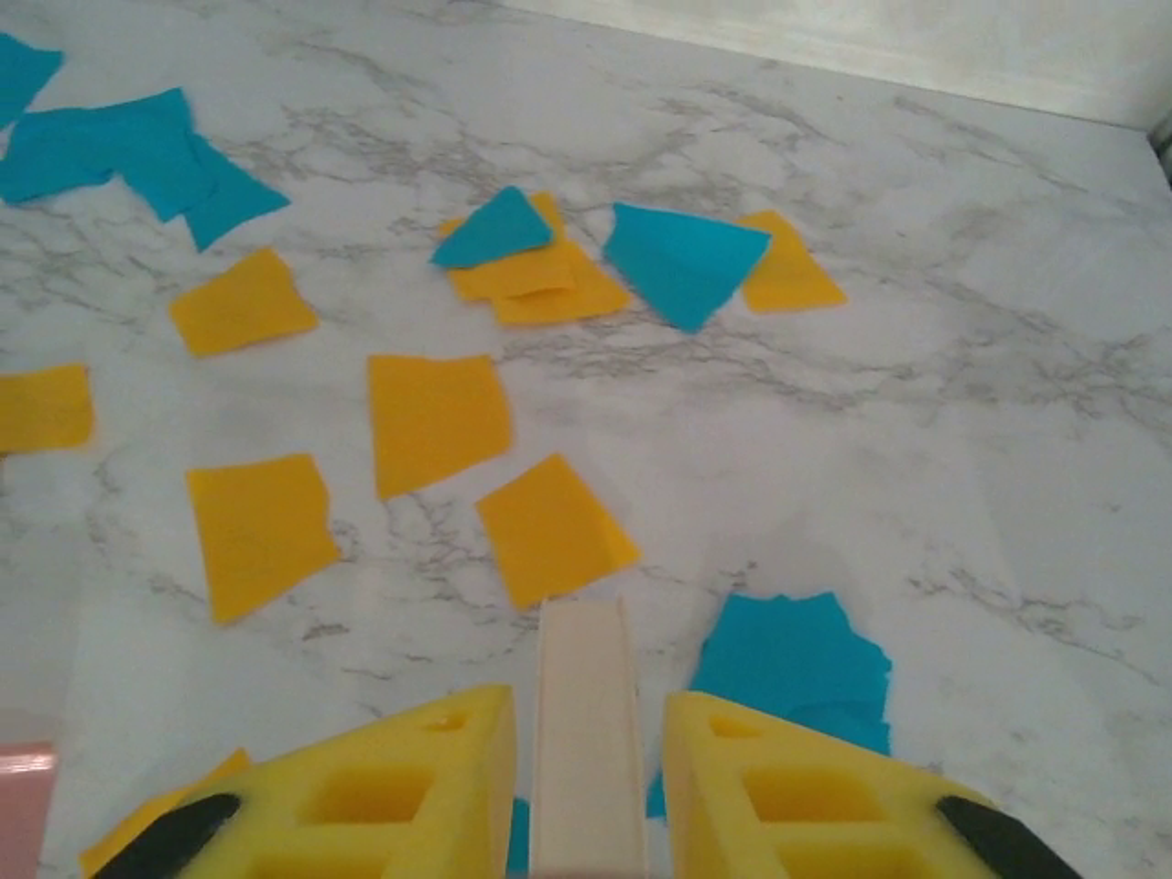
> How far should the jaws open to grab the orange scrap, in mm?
46
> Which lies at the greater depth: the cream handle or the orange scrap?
orange scrap
